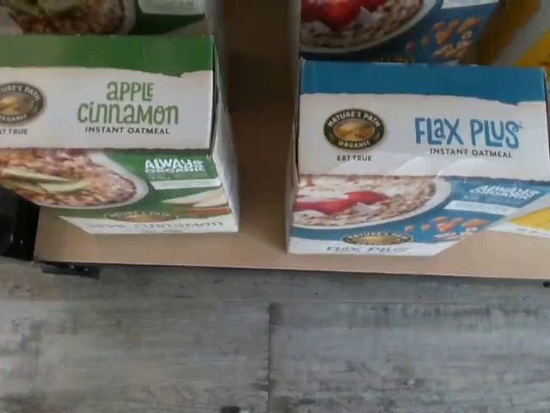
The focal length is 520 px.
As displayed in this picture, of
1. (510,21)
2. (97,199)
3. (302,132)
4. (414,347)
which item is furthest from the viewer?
(414,347)

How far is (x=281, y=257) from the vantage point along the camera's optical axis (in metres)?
0.445

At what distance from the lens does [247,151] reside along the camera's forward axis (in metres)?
0.461

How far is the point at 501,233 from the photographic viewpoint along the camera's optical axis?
1.479 ft

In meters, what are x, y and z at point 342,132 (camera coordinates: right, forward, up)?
(0.029, 0.251, 0.040)

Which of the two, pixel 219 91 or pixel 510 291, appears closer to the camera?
pixel 219 91

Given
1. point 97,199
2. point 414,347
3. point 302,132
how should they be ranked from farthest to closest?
point 414,347
point 97,199
point 302,132

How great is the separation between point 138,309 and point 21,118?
0.299 meters

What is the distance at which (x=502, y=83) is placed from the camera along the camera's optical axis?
10.18 inches

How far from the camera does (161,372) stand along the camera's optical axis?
50.4cm

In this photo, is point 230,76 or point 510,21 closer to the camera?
point 510,21

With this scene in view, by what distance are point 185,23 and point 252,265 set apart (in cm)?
20.3

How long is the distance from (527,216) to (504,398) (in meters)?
0.214

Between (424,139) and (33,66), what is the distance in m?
0.194

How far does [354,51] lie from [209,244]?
198 millimetres

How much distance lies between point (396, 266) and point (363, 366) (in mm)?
120

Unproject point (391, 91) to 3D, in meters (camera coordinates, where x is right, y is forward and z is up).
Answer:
(0.054, 0.256, 0.061)

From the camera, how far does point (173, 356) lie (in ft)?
1.661

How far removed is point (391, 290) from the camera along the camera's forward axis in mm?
517

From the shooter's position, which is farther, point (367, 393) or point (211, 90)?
point (367, 393)

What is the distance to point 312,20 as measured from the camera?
0.323 metres

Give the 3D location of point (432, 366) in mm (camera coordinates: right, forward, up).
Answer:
(146, 504, -146)

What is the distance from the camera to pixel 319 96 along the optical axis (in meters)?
0.256
